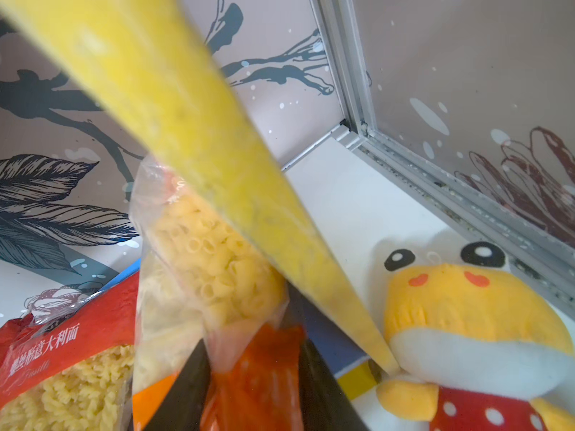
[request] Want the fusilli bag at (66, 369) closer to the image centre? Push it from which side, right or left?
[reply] left
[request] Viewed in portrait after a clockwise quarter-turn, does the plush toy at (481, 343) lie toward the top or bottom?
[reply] bottom
